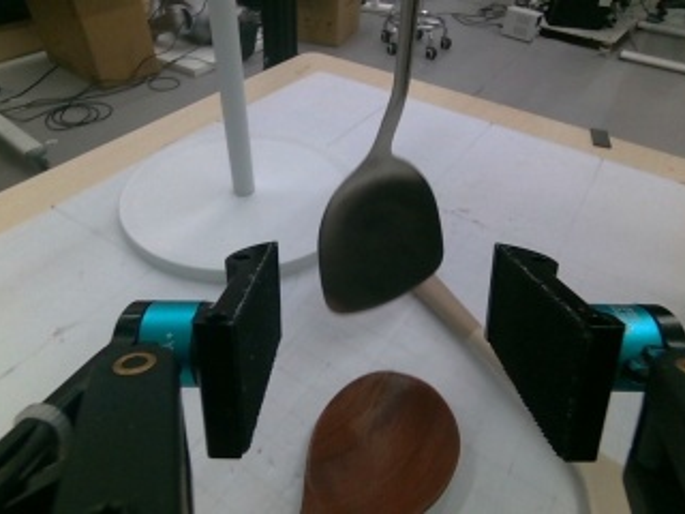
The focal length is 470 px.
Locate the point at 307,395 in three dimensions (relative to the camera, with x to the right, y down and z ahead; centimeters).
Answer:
(-2.1, 8.3, 28.0)

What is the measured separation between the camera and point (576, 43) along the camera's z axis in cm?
281.0

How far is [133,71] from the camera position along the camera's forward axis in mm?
2037

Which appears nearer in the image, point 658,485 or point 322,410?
point 658,485

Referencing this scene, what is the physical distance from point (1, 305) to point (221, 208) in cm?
16.9

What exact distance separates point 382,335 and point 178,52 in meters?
2.317

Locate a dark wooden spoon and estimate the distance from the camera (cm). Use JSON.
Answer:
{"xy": [384, 444], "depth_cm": 25.0}

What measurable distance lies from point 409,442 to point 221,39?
28.5 cm

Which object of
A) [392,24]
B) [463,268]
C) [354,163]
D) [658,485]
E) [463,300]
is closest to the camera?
[658,485]

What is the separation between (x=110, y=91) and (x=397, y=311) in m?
2.059

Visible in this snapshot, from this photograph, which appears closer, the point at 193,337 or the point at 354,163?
the point at 193,337

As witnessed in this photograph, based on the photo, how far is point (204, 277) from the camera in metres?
0.340

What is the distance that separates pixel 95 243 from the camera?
367 mm

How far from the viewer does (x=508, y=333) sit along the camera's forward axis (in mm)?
96

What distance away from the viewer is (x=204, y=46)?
7.595 feet

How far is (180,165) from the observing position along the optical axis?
434 millimetres

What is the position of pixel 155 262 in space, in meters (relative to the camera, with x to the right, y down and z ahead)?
(-0.141, 0.004, 0.348)

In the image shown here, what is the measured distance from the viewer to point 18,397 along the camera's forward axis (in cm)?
26.8
